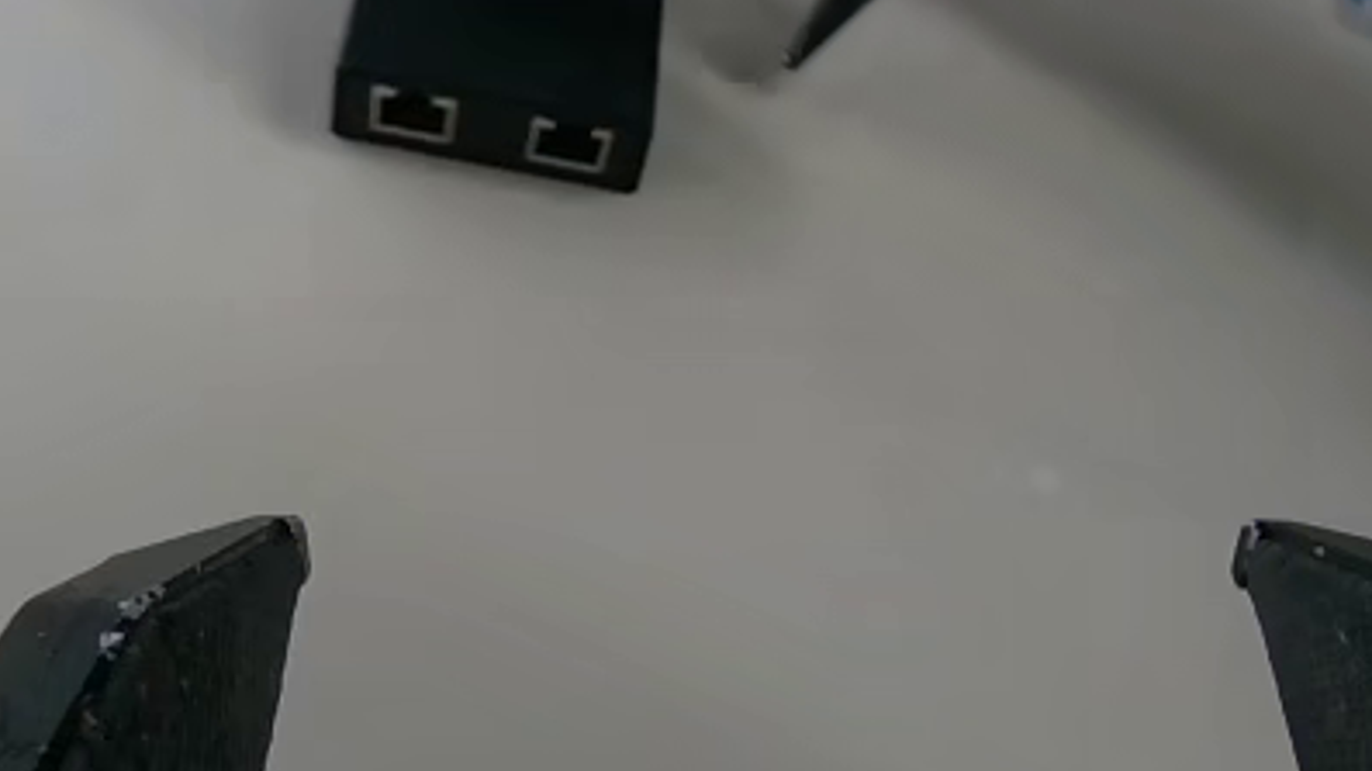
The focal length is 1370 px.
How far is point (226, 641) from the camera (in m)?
0.085
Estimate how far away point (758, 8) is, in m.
0.264
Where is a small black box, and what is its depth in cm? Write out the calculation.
Position in the image: (502, 46)
Opposite edges: (355, 15), (654, 74)
Apparent size = sqrt((654 - 355)^2 + (74 - 15)^2) = 305 px
True size ≈ 5.2 cm
Depth = focal length * true size / apparent size = 1370 * 5.2 / 305 = 23.4 cm
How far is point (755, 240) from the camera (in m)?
0.238
